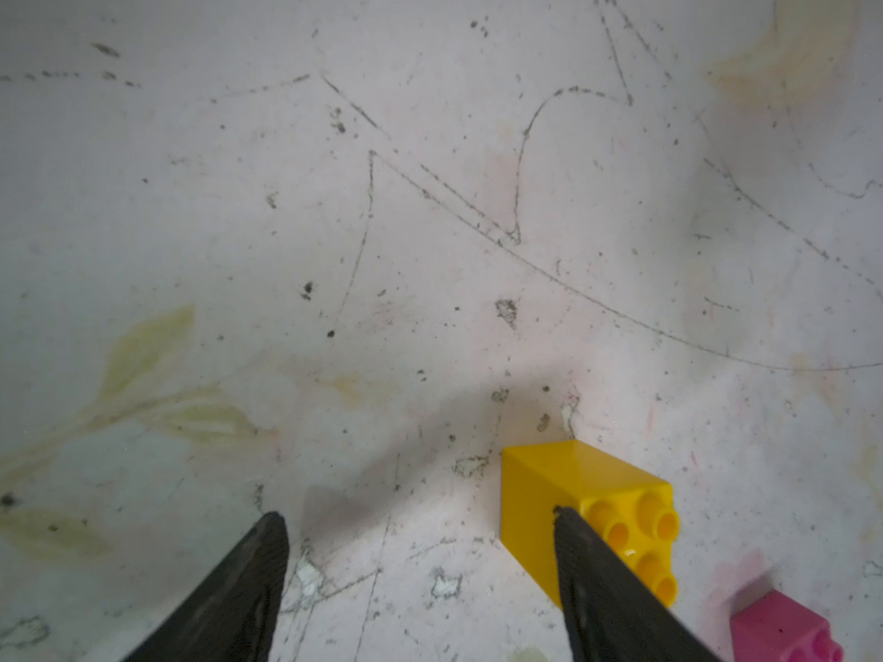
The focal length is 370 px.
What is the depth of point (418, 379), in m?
0.120
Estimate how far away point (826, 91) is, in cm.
17.9
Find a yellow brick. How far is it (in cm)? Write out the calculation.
Location: (551, 474)
Endpoints: (501, 523), (679, 523)
Size in the image = 679 - 501 = 178 px
Actual size ≈ 5.1 cm
Depth = focal length * actual size / size in the image = 370 * 5.1 / 178 = 10.6 cm
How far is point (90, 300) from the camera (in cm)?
9.3
